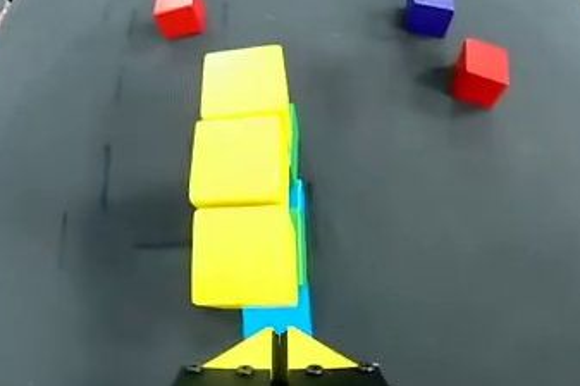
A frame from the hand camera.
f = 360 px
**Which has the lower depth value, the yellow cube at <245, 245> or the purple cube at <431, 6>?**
The yellow cube is in front.

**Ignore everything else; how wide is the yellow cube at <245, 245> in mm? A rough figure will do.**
roughly 32 mm

